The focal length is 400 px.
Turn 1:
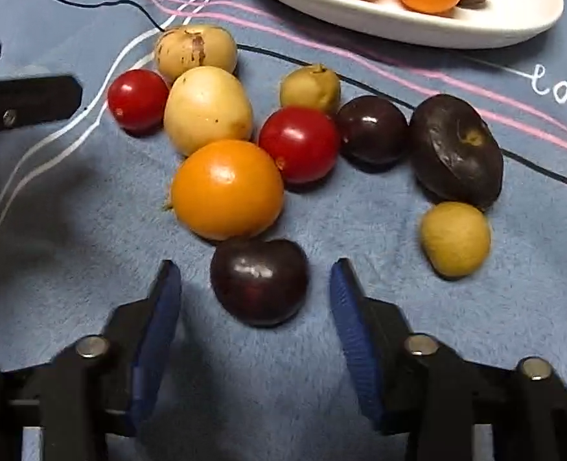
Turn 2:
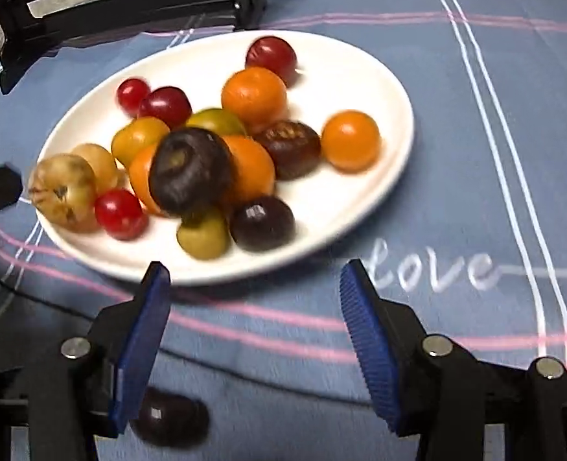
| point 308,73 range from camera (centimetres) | 29.8 |
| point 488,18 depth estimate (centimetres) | 32.2 |
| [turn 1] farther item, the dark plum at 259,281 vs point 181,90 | point 181,90 |
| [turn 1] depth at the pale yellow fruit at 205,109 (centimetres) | 13.8 |
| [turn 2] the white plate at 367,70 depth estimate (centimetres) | 26.6 |
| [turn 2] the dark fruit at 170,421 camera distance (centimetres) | 14.3 |
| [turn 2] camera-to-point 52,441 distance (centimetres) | 5.2 |
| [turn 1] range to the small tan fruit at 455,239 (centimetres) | 12.6 |
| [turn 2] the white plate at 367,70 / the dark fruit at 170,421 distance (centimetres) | 25.0 |
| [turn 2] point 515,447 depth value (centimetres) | 6.4 |
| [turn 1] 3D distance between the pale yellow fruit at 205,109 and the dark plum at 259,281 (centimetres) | 6.6 |
